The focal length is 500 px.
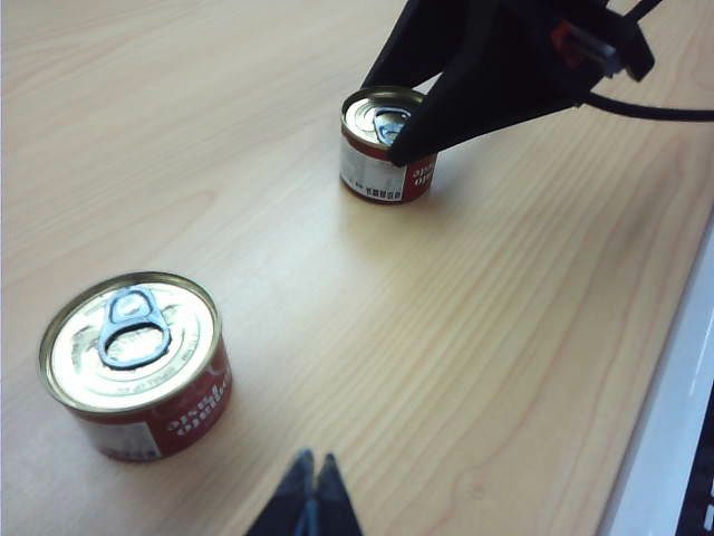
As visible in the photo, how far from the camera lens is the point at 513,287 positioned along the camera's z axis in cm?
23.6

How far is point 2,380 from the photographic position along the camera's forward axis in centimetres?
19.2

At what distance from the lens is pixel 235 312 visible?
0.219 metres

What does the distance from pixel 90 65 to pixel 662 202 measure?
1.246ft

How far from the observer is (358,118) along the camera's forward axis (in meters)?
0.254

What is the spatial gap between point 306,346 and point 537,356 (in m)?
0.096

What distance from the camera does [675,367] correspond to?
0.209 m

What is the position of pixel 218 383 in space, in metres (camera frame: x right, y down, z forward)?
(-0.050, 0.039, 0.172)

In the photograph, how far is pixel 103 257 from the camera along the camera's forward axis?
23.7 centimetres

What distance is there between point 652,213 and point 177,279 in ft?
0.802

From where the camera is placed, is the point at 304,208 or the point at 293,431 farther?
the point at 304,208

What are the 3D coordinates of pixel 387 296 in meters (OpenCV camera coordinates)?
(0.010, 0.012, 0.229)

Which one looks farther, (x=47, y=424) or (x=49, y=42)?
(x=49, y=42)

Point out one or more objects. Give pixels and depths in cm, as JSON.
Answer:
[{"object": "white edge strip", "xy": [669, 424], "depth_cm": 19.2}]

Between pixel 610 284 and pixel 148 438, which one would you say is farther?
pixel 610 284

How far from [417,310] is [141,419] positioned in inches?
4.65

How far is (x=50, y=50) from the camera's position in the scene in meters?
0.368

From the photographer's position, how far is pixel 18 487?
167 mm
